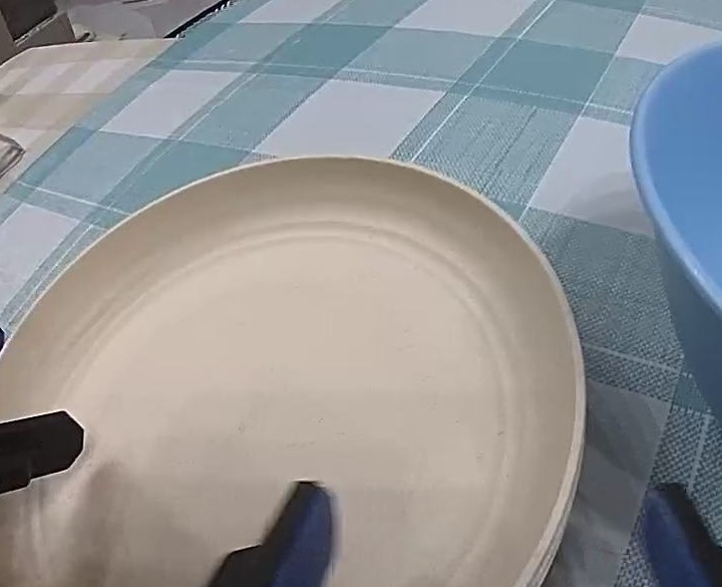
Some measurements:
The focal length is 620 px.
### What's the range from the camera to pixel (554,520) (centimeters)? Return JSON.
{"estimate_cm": 12.9}

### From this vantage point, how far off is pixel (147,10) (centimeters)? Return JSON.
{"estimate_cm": 230.7}

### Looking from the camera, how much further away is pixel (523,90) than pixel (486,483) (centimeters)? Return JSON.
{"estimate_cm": 16.9}

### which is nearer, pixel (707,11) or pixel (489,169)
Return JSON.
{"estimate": "pixel (489,169)"}

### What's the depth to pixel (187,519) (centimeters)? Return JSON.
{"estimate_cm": 18.2}

